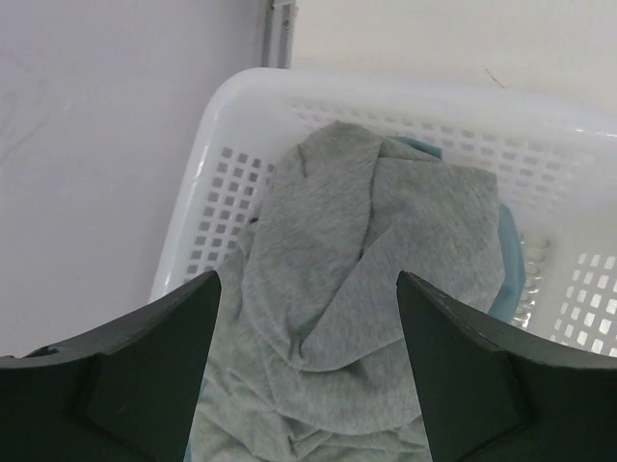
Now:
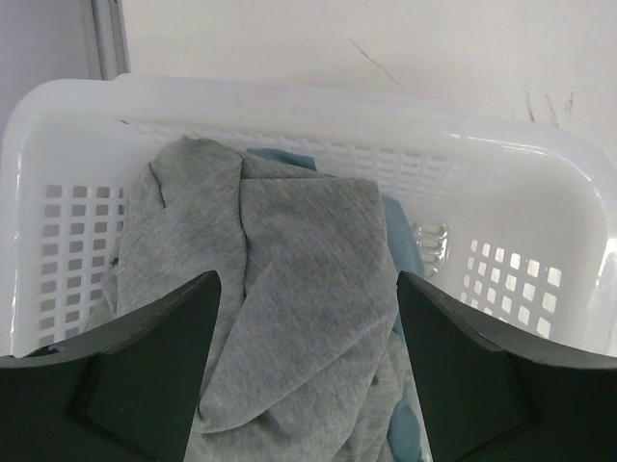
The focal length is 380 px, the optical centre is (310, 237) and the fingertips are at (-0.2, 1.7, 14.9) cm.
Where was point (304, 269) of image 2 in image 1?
[420, 234]
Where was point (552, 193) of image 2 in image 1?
out of view
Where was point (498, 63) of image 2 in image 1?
out of view
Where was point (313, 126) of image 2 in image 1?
[449, 115]
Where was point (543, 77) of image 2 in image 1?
out of view
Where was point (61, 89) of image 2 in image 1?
[255, 74]
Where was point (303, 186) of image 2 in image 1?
[430, 168]
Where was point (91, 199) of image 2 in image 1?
[248, 166]
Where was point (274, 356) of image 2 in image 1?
[378, 309]
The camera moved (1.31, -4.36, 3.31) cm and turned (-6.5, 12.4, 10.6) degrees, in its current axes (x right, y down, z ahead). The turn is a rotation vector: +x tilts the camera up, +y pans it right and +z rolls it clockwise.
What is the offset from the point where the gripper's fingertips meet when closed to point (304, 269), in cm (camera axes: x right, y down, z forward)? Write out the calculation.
Same point in image 1: (420, 234)
Lens distortion: small
Corrected for the turn = (420, 234) rotated by (6.5, -12.4, -10.6) degrees = (330, 179)
Shift in y = 179 - 269 = -90 px
Pixels from centre = 179 - 237 = -58 px
Depth = (focal length * move down - pixels from centre * move ahead) / shift = (380 * (-4.36) - (-58) * 3.31) / (-90) = (-1656.8 - (-191.98)) / (-90) = -1464.82 / (-90) = 16.3 cm
Right of the camera = (x - centre x) * depth / focal length = (304 - 310) * 16.3 / 380 = -0.3 cm
Down from the camera = (y - centre y) * depth / focal length = (269 - 237) * 16.3 / 380 = 1.4 cm
From the fingertips = (right, down, depth) - fingertips = (-0.3, 1.4, 16.3) - (-0.2, 1.7, 14.9) = (-0.1, -0.3, 1.4) cm
If I closed now, would that point be between the fingertips? maybe
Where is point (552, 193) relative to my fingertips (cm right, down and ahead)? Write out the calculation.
Same point in image 1: out of view, so can't triangulate
Estimated depth ≈ 13.6 cm
Right of the camera = (x - centre x) * depth / focal length = (552 - 310) * 13.6 / 380 = 8.7 cm
Down from the camera = (y - centre y) * depth / focal length = (193 - 237) * 13.6 / 380 = -1.6 cm
From the fingertips = (right, down, depth) - fingertips = (8.7, -1.6, 13.6) - (-0.2, 1.7, 14.9) = (8.9, -3.3, -1.3) cm
If I closed now, would that point be between the fingertips? no
